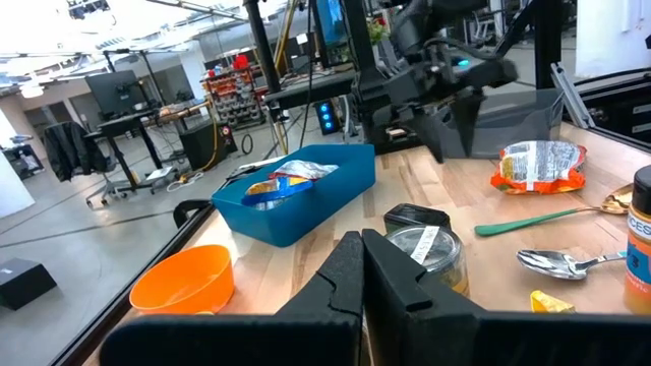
Which half of the photo could you skip when looking for the jar located at (636,295), right or left? Answer in JSON.
=> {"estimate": "left"}
If the gripper moved a little to the right in this view, would it get closer to the jar located at (636,295)? Answer in JSON.
=> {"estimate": "yes"}
